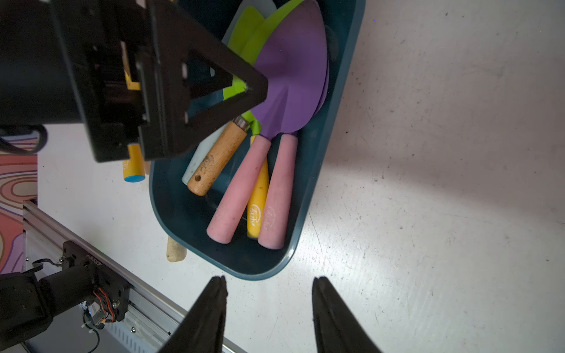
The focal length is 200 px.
(1) Estimate how far from the lens the spot at column 322, row 22 is.
(a) 0.17 m
(b) 0.91 m
(c) 0.52 m
(d) 0.30 m
Solution: a
(2) Is it the spot at column 196, row 36 or the spot at column 208, row 156 that's farther from the camera?
(a) the spot at column 208, row 156
(b) the spot at column 196, row 36
Solution: a
(3) What's the depth to the spot at column 279, row 281?
(a) 0.07 m
(b) 0.13 m
(c) 0.23 m
Solution: c
(4) Between the spot at column 137, row 130 and the spot at column 472, row 41, which is at greater depth?
(a) the spot at column 137, row 130
(b) the spot at column 472, row 41
Solution: b
(5) At what distance from the camera does the spot at column 271, row 265 appear?
(a) 0.30 m
(b) 0.17 m
(c) 0.52 m
Solution: b
